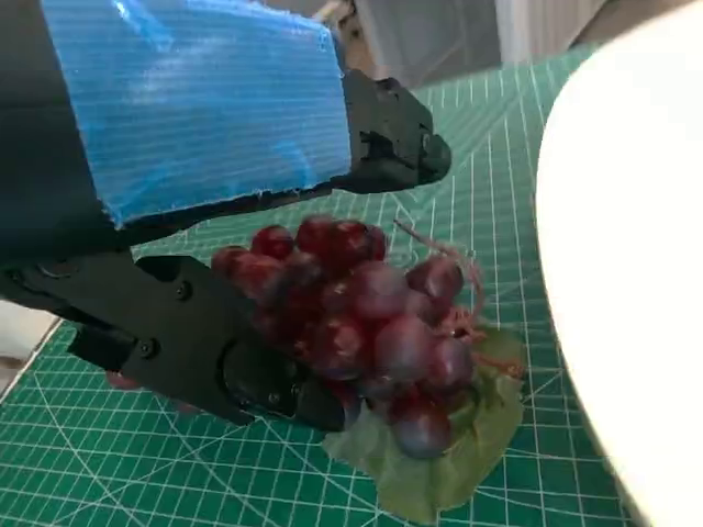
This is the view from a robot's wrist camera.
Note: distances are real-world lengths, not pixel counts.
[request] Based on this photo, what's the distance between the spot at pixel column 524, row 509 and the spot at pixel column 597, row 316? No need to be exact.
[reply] The distance is about 6 cm.
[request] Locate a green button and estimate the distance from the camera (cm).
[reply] I can't tell, because I don't see any green button.
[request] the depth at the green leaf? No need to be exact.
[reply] 12 cm or so.
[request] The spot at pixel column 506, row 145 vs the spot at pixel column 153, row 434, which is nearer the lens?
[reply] It looks like the spot at pixel column 153, row 434 is nearer.
